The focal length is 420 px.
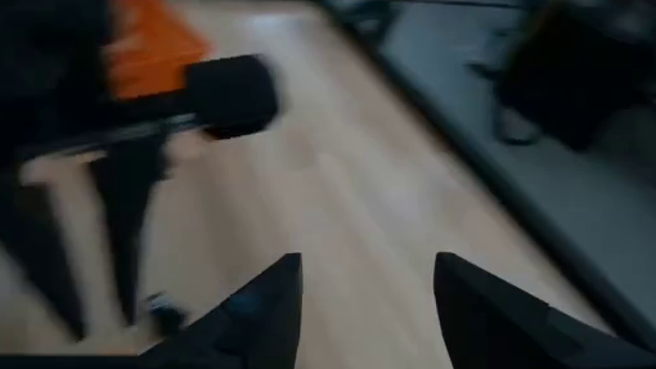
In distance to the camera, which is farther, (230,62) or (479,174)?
(479,174)

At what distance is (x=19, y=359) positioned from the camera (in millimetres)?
36

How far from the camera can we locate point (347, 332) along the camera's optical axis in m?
0.272

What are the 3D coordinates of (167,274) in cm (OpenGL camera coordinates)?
(-10.4, -5.8, -26.9)

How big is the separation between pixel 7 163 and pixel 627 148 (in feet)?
9.691

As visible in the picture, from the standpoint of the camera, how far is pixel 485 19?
338.6 cm

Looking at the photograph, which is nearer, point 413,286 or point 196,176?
point 413,286

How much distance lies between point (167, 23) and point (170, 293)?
269 millimetres

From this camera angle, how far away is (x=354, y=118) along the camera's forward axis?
45.2 centimetres

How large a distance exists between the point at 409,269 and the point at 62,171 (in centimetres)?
27.0

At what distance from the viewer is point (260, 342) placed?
66 mm

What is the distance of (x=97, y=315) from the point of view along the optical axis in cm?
23.9

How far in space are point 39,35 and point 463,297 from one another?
12.8cm

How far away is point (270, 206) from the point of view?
33.4 cm

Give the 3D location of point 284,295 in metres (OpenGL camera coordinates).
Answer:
(-0.008, -0.021, -0.081)

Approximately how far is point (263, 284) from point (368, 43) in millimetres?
522

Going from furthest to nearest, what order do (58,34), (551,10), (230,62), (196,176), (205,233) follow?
(551,10) > (196,176) > (205,233) > (230,62) > (58,34)

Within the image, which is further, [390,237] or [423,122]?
[423,122]

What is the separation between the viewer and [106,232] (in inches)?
6.65

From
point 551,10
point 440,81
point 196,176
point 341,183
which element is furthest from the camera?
point 440,81

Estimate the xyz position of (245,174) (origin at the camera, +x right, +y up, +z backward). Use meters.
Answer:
(-0.069, 0.008, -0.352)

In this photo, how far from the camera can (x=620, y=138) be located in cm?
251.8

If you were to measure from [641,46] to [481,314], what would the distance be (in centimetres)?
236.9
